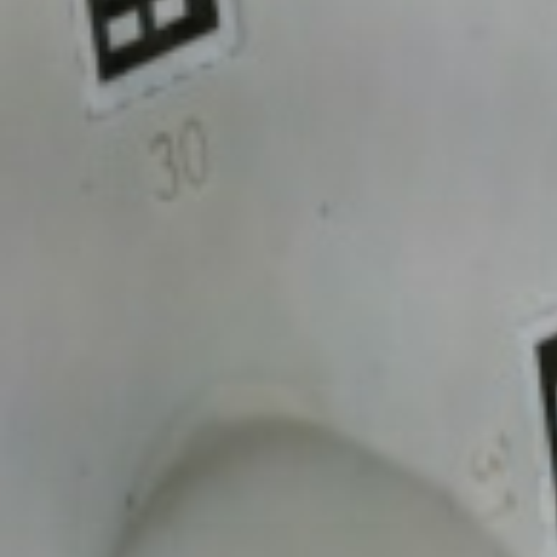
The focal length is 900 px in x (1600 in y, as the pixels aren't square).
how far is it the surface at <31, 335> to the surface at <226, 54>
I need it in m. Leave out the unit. 0.042
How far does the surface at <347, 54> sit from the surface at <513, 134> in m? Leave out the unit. 0.029
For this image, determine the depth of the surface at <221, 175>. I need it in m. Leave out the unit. 0.151
